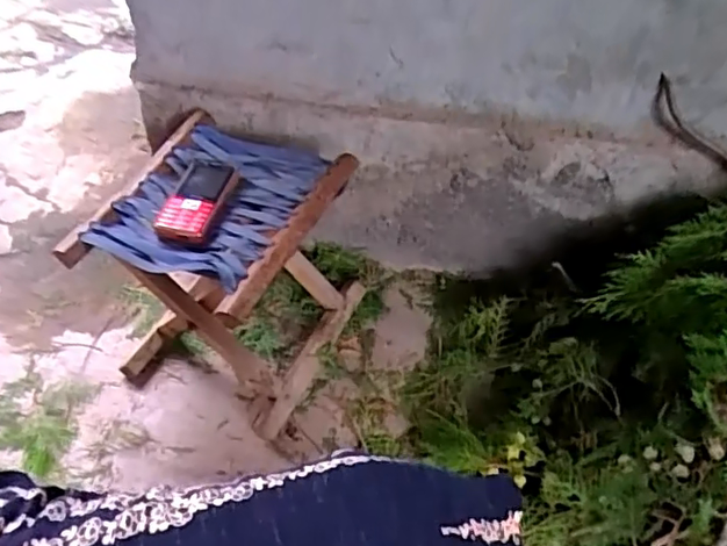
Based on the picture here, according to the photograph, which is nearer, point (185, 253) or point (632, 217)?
point (185, 253)

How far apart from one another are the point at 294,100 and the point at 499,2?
27.0 cm

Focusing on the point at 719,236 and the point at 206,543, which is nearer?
the point at 206,543

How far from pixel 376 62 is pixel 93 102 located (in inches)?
26.48

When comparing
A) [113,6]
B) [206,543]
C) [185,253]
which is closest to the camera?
[206,543]

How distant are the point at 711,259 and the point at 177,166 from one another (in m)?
0.619

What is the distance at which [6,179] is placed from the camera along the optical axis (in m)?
1.082

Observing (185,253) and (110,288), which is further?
(110,288)

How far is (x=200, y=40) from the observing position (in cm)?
80.0

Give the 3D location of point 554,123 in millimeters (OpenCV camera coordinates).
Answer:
(237, -185, 812)

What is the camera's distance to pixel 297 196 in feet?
2.358

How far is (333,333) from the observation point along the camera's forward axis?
0.866 m

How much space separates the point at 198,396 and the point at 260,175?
29.4 centimetres

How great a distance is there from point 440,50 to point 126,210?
406 millimetres

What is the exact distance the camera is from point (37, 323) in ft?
2.964

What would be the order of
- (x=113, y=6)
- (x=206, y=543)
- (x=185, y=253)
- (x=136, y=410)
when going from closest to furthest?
(x=206, y=543) → (x=185, y=253) → (x=136, y=410) → (x=113, y=6)

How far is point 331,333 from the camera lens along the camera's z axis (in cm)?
86.2

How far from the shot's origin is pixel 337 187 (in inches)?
28.64

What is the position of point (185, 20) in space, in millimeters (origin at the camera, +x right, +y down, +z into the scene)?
(-214, -303, 783)

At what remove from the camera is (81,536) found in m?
0.291

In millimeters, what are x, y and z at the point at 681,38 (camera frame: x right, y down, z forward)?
(346, -255, 712)

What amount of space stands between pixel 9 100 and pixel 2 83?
95mm

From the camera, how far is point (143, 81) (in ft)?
2.747
